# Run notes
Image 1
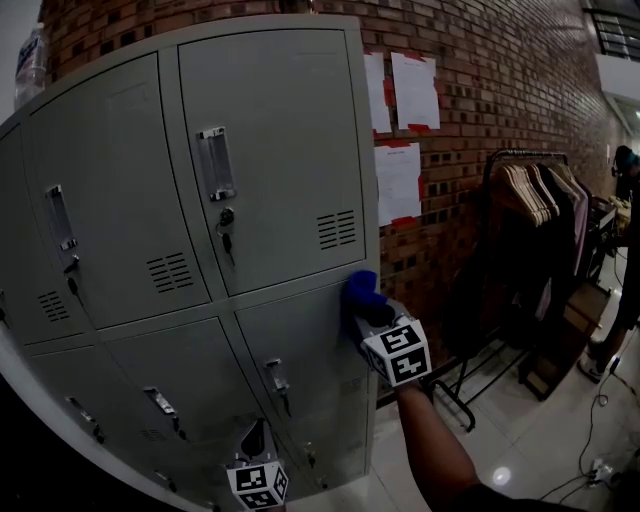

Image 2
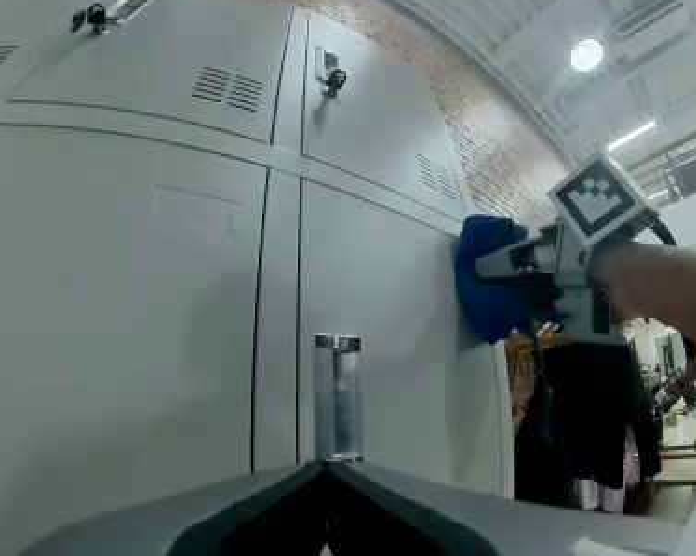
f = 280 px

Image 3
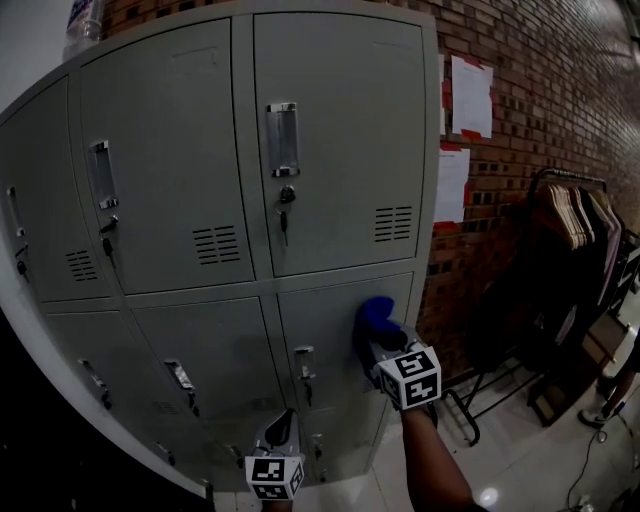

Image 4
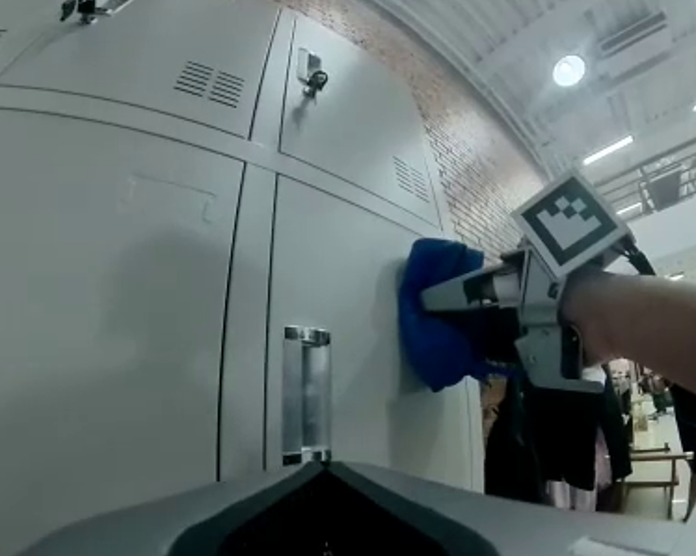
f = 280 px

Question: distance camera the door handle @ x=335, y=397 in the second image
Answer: 0.194 m

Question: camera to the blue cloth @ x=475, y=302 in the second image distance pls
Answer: 0.310 m

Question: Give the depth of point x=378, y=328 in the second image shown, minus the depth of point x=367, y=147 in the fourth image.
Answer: -0.138 m

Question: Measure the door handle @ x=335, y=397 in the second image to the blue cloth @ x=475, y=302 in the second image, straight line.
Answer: 0.204 m

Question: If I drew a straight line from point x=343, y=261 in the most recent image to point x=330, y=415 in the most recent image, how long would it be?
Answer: 0.140 m

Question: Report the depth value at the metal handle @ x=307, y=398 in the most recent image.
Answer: 0.193 m

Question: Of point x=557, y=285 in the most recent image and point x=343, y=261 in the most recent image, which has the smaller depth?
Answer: point x=557, y=285 in the most recent image

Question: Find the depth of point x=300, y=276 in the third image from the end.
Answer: 0.218 m

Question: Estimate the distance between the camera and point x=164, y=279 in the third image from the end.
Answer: 0.162 m

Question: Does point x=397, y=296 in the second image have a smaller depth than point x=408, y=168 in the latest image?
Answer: yes

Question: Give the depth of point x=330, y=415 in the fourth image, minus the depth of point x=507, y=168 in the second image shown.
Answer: -1.979 m

